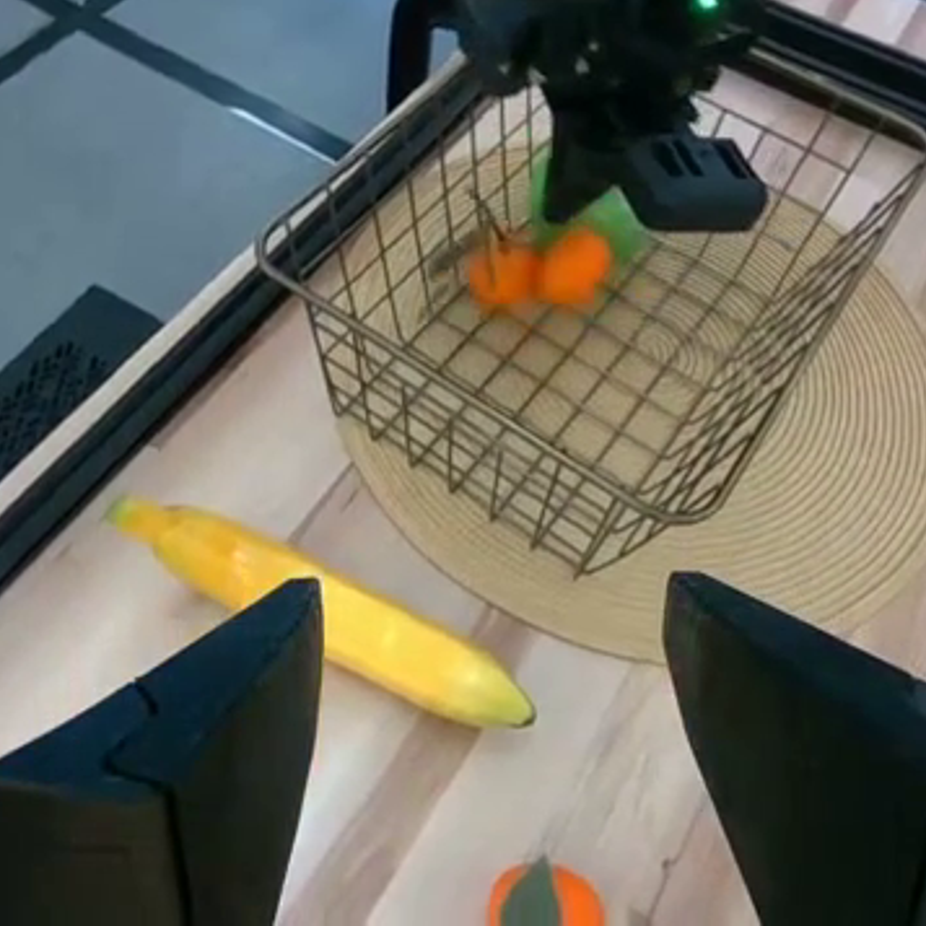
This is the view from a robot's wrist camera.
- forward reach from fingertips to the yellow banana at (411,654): 21.7 centimetres
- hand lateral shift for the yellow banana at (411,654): 1.3 centimetres left
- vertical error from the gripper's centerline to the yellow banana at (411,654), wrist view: 14.5 centimetres down
